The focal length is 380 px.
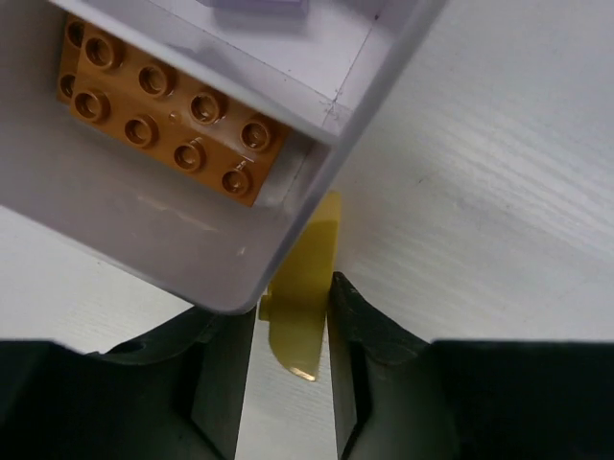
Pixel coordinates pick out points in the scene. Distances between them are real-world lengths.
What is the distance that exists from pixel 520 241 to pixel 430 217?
3.6 cm

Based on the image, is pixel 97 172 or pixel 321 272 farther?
pixel 321 272

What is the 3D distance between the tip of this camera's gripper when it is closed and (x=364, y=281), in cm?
3.1

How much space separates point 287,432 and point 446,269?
114 mm

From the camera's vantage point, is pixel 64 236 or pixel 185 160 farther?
pixel 185 160

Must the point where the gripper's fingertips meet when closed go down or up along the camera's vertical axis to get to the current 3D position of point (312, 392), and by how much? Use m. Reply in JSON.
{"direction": "down", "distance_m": 0.057}

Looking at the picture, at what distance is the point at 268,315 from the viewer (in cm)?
13.7

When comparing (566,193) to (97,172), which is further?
(566,193)

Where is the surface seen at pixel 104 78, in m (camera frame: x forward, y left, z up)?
(0.107, 0.057, 0.045)

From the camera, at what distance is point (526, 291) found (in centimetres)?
14.9

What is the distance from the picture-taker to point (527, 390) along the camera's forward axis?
31mm

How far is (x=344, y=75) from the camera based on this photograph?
12.4 centimetres

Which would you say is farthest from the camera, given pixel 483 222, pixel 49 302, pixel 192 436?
pixel 49 302

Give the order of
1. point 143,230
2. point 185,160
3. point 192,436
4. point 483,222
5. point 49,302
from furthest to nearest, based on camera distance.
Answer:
point 49,302, point 483,222, point 185,160, point 143,230, point 192,436

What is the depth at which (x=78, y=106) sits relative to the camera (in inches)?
4.33

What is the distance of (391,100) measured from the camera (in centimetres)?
12.7

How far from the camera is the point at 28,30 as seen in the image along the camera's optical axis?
0.344ft

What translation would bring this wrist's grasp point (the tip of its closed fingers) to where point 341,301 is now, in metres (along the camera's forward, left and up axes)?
(-0.041, -0.016, -0.002)

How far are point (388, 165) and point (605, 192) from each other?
7.8cm

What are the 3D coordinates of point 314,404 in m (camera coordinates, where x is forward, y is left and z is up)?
(0.179, -0.005, -0.081)

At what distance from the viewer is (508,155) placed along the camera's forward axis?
0.131 metres

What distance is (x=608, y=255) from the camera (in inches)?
5.54

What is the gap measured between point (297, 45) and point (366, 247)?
76 mm

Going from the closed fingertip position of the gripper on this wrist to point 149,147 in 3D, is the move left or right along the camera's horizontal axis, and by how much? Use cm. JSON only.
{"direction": "left", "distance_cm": 4.1}

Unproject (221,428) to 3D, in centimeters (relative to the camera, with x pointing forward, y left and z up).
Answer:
(9.1, 2.0, -4.7)

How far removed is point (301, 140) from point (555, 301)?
120 millimetres

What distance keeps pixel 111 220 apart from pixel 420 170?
0.101m
